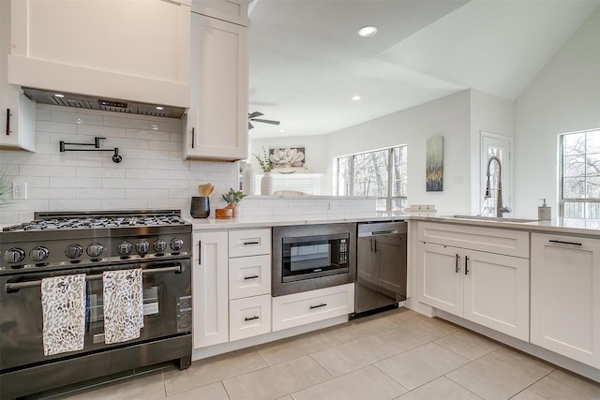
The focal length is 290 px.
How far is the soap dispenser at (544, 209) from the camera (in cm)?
218.6
